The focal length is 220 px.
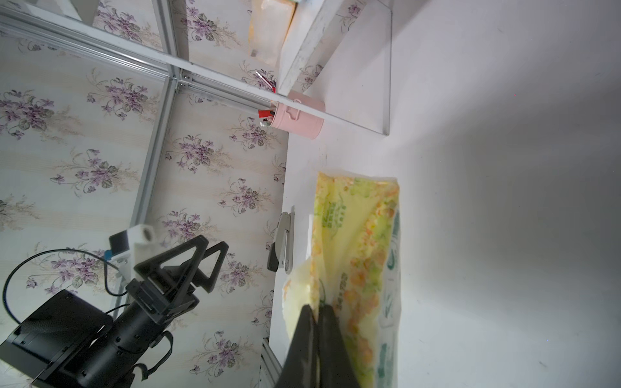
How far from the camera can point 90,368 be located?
0.856 feet

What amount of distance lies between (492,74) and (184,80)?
773 millimetres

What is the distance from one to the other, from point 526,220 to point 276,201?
2.261 feet

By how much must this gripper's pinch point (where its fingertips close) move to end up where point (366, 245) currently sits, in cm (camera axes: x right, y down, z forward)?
(2.4, -2.9, 0.3)

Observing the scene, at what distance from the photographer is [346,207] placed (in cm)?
10.1

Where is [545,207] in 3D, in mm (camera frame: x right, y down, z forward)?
(162, 9, 151)

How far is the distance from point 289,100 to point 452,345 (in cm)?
27.7

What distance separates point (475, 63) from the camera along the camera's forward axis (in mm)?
212

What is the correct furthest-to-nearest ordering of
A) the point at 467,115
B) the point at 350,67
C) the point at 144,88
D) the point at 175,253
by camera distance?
the point at 144,88
the point at 350,67
the point at 175,253
the point at 467,115

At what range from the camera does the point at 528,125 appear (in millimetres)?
167

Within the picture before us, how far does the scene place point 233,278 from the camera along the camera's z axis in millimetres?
685

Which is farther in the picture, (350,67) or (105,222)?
(105,222)

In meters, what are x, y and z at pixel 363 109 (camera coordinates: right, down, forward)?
(0.088, -0.134, 0.377)

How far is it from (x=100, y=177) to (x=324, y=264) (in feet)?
2.485

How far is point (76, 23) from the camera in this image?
175 mm

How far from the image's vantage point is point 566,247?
13.9 centimetres

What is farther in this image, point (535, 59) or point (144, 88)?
point (144, 88)

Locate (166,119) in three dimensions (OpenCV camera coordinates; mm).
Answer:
(-431, -201, 641)

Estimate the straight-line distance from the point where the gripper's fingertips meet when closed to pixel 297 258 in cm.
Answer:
45.7

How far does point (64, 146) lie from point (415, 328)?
0.853 metres

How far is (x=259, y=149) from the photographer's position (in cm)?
79.0

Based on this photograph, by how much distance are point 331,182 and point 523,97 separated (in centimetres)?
18.6

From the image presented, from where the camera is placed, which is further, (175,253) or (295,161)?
(295,161)

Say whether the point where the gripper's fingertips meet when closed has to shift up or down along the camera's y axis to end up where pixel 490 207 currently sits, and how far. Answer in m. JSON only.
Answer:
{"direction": "up", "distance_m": 0.040}

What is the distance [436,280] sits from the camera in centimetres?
21.3

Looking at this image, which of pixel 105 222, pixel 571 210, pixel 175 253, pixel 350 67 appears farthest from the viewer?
pixel 105 222

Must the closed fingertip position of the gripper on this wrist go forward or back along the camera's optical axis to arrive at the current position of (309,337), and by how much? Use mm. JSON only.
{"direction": "back", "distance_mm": 20}
